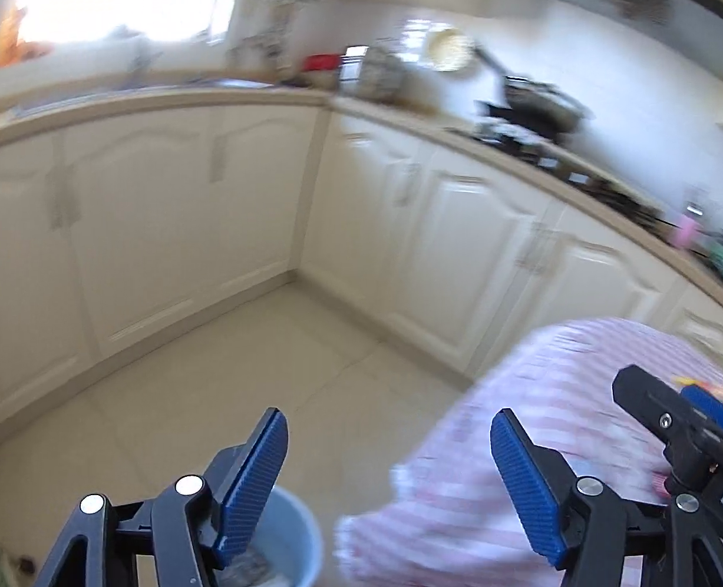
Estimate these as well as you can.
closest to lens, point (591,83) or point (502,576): point (502,576)
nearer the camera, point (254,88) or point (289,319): point (254,88)
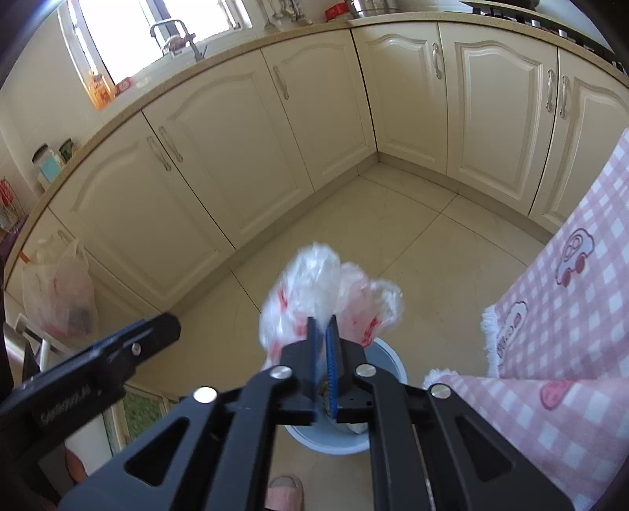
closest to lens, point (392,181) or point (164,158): point (164,158)
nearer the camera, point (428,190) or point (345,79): point (345,79)
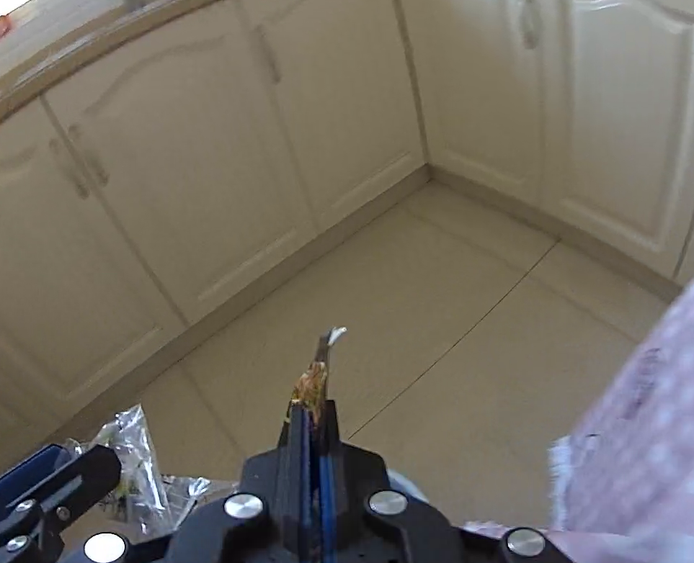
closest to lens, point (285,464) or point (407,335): point (285,464)
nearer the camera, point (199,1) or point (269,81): point (199,1)
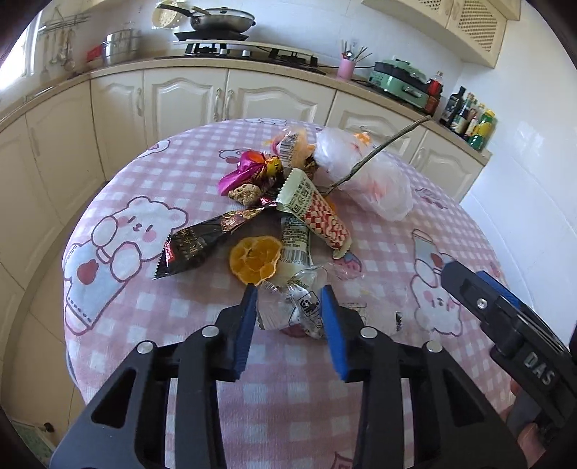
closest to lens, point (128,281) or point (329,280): point (128,281)
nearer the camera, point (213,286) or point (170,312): point (170,312)
